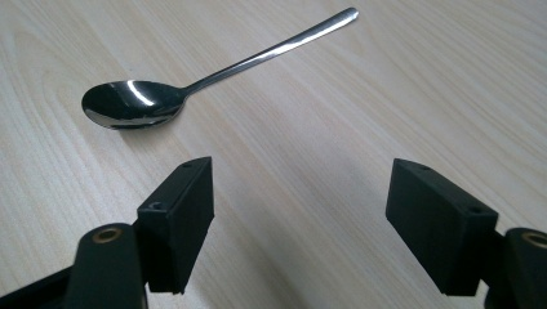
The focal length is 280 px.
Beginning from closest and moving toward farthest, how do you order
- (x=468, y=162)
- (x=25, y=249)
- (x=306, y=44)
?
(x=25, y=249) → (x=468, y=162) → (x=306, y=44)

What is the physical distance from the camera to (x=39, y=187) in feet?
0.47

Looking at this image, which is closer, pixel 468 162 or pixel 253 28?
pixel 468 162

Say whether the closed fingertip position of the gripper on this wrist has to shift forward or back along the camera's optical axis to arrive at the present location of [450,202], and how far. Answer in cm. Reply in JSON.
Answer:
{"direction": "back", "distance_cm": 4.0}

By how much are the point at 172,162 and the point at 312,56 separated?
11.3cm

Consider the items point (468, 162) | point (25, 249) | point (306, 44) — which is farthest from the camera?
point (306, 44)

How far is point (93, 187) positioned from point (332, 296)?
13.3cm

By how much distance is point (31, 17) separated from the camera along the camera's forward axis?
0.18 meters

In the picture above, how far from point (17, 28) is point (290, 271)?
222 millimetres

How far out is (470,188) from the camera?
0.16 m

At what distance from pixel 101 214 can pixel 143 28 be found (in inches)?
4.77

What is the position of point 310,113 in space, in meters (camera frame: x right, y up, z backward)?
(0.023, 0.025, -0.171)

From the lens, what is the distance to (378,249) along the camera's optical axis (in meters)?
0.14

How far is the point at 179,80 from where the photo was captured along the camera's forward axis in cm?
17.2

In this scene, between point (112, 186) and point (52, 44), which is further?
point (52, 44)

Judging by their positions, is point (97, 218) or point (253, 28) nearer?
point (97, 218)

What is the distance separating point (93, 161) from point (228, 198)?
0.250ft

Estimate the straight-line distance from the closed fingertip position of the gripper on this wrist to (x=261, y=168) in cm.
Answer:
4.6

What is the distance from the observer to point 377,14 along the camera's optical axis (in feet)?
0.67

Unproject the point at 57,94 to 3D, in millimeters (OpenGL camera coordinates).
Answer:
(-126, 35, -163)

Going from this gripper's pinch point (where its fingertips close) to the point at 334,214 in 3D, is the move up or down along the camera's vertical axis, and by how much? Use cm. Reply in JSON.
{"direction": "down", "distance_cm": 2.6}

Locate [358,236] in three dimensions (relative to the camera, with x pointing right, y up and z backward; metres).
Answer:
(0.045, -0.043, -0.147)

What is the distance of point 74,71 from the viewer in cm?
16.9

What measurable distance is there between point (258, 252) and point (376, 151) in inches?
3.48

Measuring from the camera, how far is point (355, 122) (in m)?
0.17

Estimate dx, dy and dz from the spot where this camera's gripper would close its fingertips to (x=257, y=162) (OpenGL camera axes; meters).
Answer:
(-0.018, 0.002, -0.045)

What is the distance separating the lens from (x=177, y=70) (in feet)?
0.57
